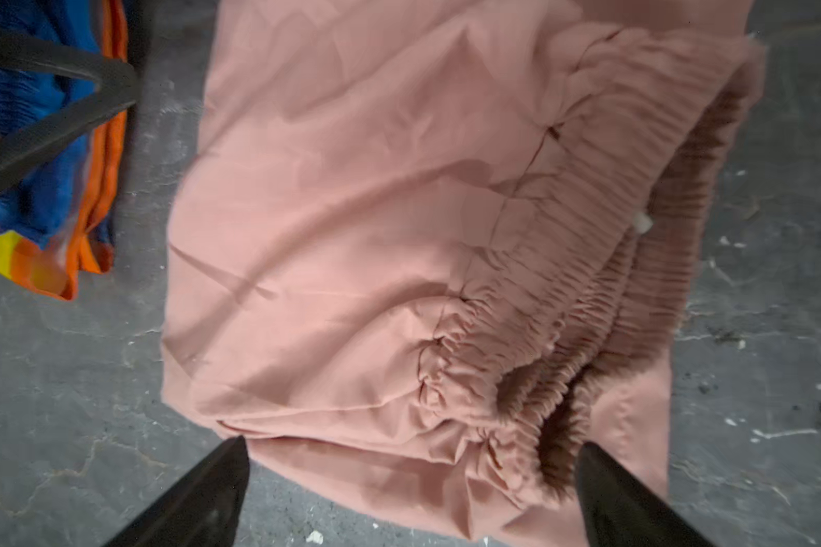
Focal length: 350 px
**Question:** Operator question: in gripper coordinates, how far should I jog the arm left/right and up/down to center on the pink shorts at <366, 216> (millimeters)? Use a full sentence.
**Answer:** It's 19 millimeters left and 33 millimeters up in the gripper's frame.

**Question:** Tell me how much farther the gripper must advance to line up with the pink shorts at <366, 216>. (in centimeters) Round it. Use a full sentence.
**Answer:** The axial distance from the jaws to the pink shorts at <366, 216> is 8 centimeters.

